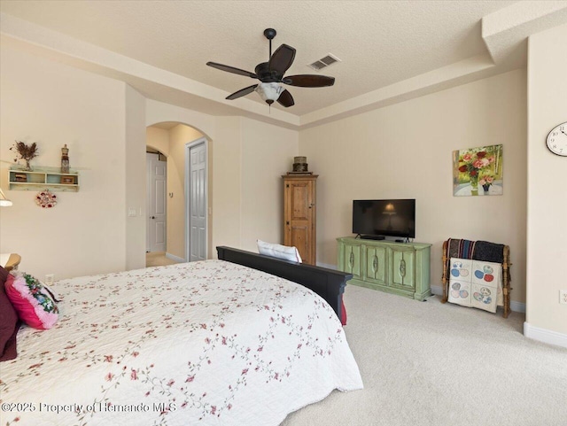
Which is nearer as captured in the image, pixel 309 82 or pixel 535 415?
pixel 535 415

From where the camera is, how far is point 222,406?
131cm

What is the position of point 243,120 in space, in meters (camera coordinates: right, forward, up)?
(-0.69, 4.82, 1.59)

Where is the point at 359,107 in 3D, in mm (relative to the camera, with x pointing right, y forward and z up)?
(1187, 4418, 1651)

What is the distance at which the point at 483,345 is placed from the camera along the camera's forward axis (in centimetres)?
246

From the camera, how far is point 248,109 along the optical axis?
14.8ft

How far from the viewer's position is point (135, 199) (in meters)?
3.79

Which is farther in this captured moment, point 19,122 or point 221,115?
point 221,115

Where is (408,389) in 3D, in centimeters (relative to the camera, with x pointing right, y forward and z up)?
(84, 189, -118)

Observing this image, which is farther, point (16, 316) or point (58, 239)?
point (58, 239)

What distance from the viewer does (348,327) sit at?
285 cm

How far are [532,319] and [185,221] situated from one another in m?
5.48

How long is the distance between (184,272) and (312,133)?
4.01 metres

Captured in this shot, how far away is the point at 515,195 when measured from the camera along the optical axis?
127 inches

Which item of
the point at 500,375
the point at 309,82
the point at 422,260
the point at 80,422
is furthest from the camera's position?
the point at 422,260

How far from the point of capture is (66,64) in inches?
121

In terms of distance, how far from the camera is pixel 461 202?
3664mm

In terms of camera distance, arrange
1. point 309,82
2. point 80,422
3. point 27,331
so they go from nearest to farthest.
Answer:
1. point 80,422
2. point 27,331
3. point 309,82

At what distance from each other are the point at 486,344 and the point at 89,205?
4.34m

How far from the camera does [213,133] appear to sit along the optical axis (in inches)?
191

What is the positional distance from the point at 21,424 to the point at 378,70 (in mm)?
4169

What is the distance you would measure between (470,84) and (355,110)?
1551 mm

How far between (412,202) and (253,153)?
271 cm
